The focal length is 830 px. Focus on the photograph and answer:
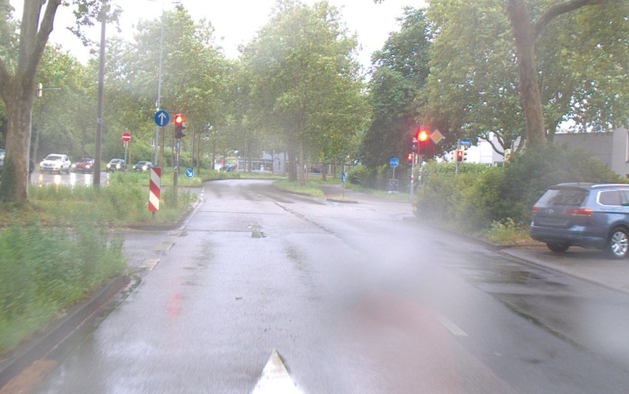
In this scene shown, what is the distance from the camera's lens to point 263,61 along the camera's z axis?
62.0 m

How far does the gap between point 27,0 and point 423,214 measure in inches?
549

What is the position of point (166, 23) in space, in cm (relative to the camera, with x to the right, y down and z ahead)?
(-1129, -1264, 6304)

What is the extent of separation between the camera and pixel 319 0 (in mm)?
65262

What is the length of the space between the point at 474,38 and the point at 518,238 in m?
37.9

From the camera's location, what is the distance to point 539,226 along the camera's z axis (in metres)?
17.5

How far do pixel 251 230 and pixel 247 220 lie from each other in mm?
4177

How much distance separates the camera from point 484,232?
810 inches

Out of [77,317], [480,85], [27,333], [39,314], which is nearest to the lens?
[27,333]

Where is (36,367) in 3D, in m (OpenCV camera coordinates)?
(-2.07, 1.21, 6.24)

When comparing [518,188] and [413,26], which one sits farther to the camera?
[413,26]

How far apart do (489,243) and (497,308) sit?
969cm

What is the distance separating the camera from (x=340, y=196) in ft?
147

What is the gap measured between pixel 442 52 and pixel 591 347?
5213 cm

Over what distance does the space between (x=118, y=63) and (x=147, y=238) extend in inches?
1878

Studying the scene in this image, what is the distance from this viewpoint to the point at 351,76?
67962 mm

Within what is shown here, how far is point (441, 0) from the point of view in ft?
195

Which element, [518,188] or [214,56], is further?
[214,56]

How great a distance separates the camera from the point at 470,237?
21.2 meters

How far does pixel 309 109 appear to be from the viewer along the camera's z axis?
7013 centimetres

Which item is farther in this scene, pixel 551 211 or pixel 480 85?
pixel 480 85

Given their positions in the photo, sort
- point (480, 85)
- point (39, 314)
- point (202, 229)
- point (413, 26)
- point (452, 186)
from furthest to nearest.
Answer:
point (413, 26) → point (480, 85) → point (452, 186) → point (202, 229) → point (39, 314)

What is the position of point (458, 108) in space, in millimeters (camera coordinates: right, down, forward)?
(10201, -5991, 59056)
